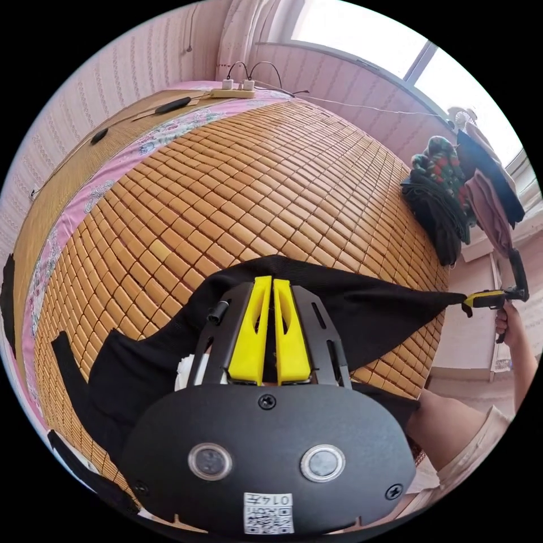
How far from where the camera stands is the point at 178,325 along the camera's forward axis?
17.2cm

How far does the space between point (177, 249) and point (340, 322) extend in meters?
0.253

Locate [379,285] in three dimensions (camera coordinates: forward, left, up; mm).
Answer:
(233, -177, -13)

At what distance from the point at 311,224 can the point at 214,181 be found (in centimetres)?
18.9

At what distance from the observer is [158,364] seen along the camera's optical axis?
0.152 meters

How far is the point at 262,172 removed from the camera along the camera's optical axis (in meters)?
0.267

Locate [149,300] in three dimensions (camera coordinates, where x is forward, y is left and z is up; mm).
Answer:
(175, 169, -30)

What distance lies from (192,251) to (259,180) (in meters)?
0.176

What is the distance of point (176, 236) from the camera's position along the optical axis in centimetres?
20.5

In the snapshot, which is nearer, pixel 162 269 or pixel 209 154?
pixel 162 269

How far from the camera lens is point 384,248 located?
0.265m

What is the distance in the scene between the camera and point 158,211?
210mm

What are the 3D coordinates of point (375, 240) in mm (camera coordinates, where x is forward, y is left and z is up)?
(266, -196, 72)

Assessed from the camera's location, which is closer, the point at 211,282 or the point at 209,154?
the point at 211,282

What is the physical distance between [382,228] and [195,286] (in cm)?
36.4

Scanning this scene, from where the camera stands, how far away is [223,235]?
21.8 cm

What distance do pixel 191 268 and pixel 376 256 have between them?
0.306 metres

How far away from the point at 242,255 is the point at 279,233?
66mm

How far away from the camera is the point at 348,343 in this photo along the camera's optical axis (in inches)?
7.83

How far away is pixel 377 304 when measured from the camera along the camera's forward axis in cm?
22.3
